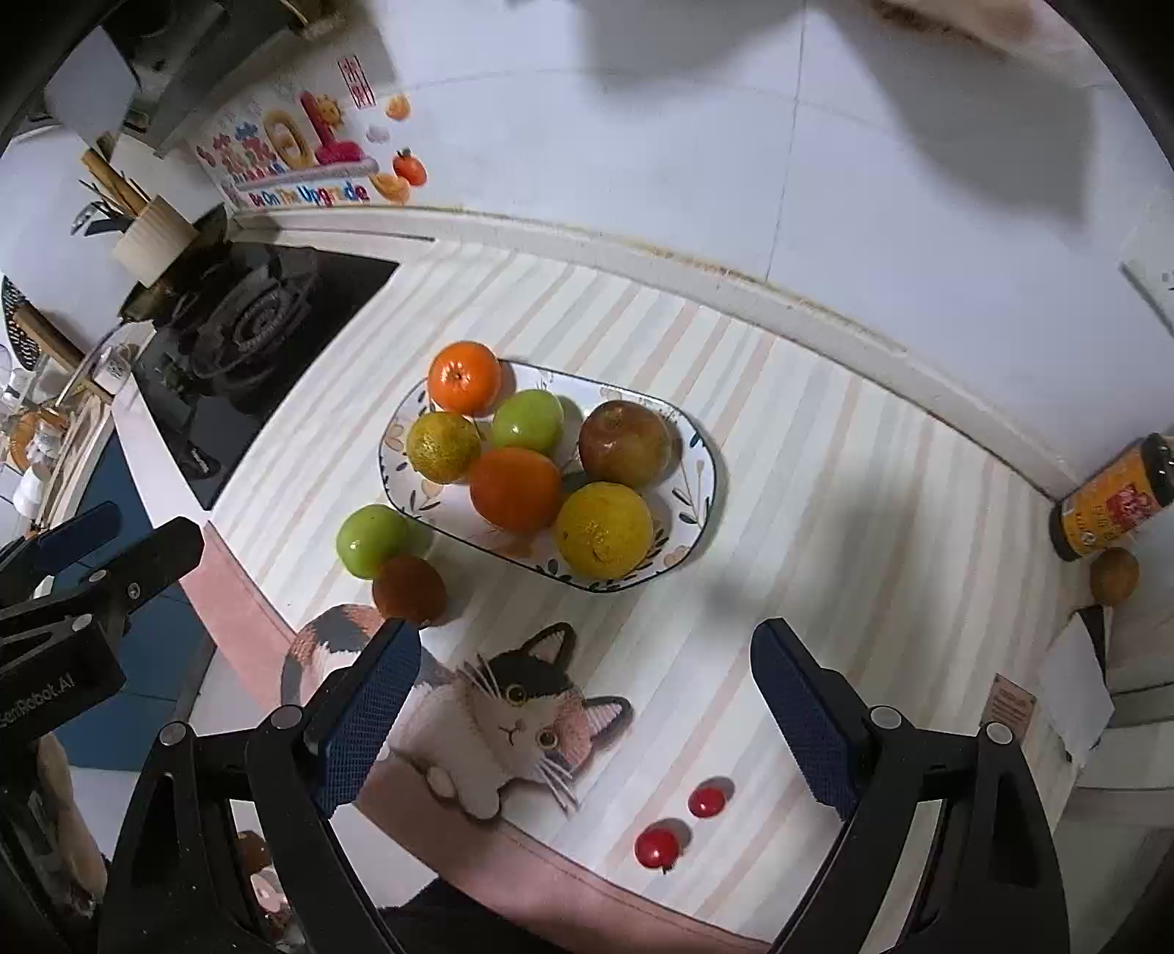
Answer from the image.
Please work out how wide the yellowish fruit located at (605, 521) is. roughly 6.1 cm
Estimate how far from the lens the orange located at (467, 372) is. Estimated at 34.2 cm.
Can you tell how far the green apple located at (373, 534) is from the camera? I'd say 31.0 cm.
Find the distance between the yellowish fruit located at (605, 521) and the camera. Maybe 27.1 cm.
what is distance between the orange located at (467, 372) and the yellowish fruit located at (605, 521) roughly 17.0 cm
